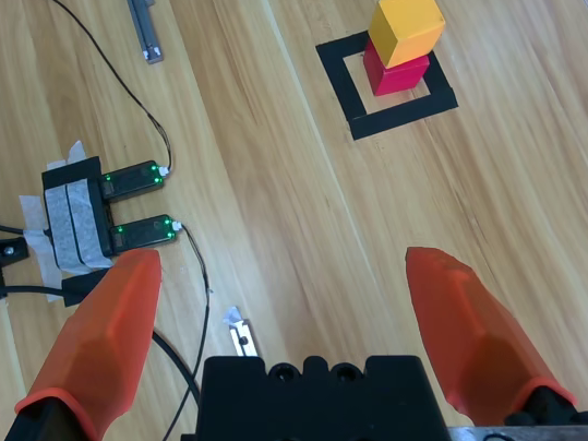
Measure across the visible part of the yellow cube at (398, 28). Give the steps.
Physical size ≈ 5.3 cm
Edge pixels: (372, 39), (440, 12)
Size in pixels = √((440 - 372)² + (39 - 12)²) = 73 px
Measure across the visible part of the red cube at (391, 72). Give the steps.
Physical size ≈ 5.0 cm
Edge pixels: (364, 65), (419, 80)
Size in pixels = √((419 - 364)² + (80 - 65)²) = 57 px
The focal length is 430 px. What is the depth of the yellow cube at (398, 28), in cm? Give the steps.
Depth = focal length × physical size / size in pixels = 430 × 5.3 / 73 = 31.2 cm
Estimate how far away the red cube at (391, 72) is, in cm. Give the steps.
Depth = focal length × physical size / size in pixels = 430 × 5.0 / 57 = 37.7 cm
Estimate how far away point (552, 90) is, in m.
0.388
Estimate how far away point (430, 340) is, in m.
0.128
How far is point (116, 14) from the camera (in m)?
0.420
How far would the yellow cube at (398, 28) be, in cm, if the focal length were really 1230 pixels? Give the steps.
Depth = focal length × physical size / size in pixels = 1230 × 5.3 / 73 = 89.3 cm
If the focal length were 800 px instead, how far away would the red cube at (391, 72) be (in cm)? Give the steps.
Depth = focal length × physical size / size in pixels = 800 × 5.0 / 57 = 70.2 cm
